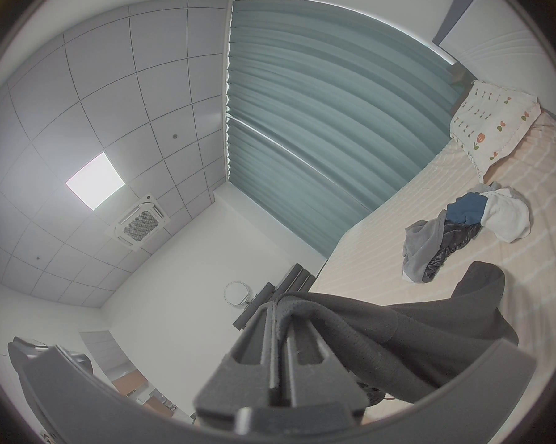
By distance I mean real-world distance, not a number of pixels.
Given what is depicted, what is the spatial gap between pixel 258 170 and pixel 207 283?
2403mm

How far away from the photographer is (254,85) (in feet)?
5.27

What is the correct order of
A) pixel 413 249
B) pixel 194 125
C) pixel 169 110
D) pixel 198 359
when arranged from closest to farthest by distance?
pixel 413 249
pixel 169 110
pixel 194 125
pixel 198 359

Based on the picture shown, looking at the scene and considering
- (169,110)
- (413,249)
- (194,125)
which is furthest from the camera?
(194,125)

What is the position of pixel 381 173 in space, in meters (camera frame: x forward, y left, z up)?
(1.492, -1.102, 0.514)

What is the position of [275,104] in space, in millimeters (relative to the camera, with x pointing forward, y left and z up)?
(1670, 26, 1414)

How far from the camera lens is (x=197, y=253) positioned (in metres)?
3.12

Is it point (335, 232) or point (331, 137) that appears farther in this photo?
point (335, 232)

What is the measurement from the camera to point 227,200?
3.44 m

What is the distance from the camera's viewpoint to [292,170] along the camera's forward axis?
2.25 m

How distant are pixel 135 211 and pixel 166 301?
186.5cm

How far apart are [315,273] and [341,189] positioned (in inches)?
72.42

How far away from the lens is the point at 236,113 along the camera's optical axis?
6.881 feet

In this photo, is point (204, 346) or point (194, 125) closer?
point (194, 125)

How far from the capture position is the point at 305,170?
2.13m

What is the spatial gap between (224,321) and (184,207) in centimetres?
237.7

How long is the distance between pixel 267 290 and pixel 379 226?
2.23 meters

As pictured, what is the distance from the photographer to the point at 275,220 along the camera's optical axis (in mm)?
3413

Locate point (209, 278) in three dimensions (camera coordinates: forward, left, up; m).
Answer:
(2.972, 1.367, -1.137)

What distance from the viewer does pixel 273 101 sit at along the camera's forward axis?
5.402 feet

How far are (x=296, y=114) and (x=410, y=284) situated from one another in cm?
187.4

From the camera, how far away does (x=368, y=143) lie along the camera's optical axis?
1.38 metres

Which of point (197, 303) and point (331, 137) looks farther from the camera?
point (197, 303)
